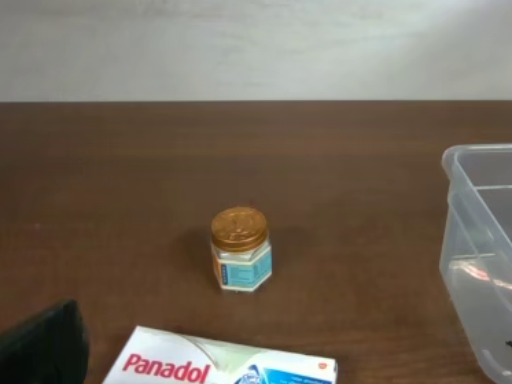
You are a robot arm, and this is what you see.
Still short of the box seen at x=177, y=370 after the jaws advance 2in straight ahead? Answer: Yes
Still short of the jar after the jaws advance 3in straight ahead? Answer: Yes
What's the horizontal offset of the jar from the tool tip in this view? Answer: Left: 1.8in
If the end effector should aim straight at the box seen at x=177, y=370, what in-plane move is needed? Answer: Left: 2.7in and down: 5.2in
